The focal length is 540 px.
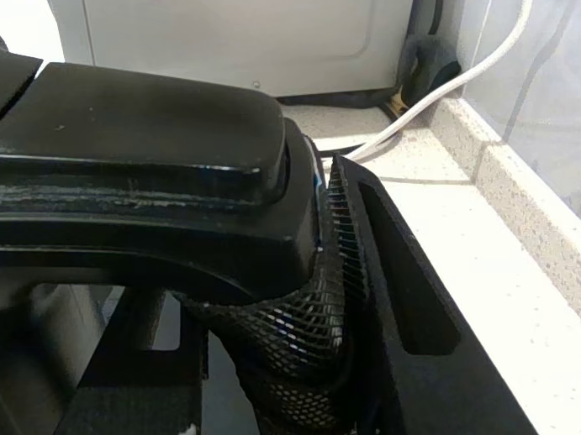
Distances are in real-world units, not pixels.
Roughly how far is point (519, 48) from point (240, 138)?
1.463 ft

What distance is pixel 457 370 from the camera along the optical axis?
0.253 feet

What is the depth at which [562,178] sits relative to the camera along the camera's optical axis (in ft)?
1.416

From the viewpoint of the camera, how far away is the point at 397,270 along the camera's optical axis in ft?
0.317

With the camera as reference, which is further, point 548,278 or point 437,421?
point 548,278

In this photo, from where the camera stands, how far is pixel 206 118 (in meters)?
0.078

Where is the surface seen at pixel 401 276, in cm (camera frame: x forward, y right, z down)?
(9.5, 1.8, 1.0)

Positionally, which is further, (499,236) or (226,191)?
(499,236)

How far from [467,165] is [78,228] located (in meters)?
0.499

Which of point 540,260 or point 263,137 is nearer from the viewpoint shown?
point 263,137

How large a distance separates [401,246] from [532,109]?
15.81 inches

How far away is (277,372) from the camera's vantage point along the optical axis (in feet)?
0.277

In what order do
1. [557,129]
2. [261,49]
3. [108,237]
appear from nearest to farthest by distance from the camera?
[108,237], [557,129], [261,49]

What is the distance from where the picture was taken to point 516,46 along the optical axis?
1.506 ft

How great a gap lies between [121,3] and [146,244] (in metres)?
0.456

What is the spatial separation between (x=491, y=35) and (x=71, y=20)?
0.367 m

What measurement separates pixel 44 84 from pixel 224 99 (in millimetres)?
28

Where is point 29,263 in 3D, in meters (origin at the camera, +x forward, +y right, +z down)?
(0.070, -0.035, 0.006)

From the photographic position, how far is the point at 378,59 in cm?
57.2

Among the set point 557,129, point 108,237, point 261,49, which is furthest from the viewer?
point 261,49

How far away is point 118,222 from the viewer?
0.065 metres

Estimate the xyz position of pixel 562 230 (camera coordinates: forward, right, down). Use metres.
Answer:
(0.422, 0.197, 0.009)

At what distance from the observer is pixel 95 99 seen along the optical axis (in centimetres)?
7.8
